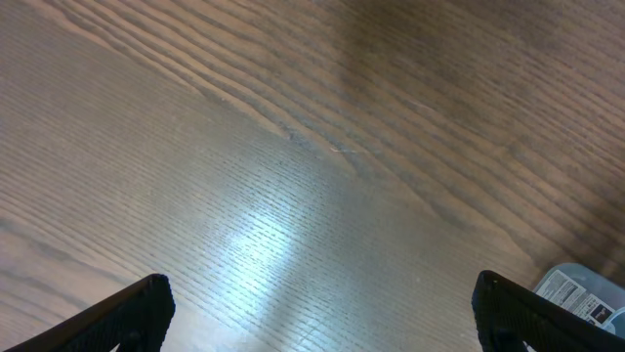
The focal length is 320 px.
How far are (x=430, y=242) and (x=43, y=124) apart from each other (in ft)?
1.12

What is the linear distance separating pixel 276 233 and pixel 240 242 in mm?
34

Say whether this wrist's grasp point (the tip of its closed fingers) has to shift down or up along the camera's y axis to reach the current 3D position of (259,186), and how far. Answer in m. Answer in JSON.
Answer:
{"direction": "up", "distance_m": 0.026}

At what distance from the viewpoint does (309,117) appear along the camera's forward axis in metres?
0.25

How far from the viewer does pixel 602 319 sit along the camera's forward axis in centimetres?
19.6

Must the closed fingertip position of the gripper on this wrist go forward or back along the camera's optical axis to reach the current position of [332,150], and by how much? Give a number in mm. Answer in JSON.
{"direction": "forward", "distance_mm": 156}

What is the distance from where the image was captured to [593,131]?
0.756ft

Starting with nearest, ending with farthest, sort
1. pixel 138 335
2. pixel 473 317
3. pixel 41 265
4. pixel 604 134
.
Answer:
1. pixel 138 335
2. pixel 604 134
3. pixel 473 317
4. pixel 41 265

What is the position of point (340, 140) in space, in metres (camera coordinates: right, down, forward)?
(0.020, -0.028, 0.249)

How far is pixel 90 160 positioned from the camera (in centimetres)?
27.3

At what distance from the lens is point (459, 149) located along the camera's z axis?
0.794ft

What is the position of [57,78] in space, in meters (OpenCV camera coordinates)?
(-0.215, -0.081, 0.261)

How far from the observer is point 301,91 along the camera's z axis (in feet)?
0.80

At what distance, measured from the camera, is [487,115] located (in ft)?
0.77

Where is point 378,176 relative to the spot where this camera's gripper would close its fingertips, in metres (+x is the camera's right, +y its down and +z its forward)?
(0.051, -0.034, 0.157)

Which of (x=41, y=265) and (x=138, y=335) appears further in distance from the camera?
(x=41, y=265)

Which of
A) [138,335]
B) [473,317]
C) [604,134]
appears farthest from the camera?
[473,317]

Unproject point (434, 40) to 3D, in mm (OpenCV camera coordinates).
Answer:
(86, -99, 229)

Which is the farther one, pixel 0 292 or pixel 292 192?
pixel 0 292

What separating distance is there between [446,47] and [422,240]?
149 mm

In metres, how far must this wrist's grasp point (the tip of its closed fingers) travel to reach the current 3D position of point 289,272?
0.19

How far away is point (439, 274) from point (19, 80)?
0.39 metres

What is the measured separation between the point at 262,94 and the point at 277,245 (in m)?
0.13

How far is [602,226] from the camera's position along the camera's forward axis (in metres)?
0.24

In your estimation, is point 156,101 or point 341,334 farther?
point 341,334

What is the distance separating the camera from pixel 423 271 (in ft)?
0.87

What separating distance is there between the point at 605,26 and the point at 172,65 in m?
0.32
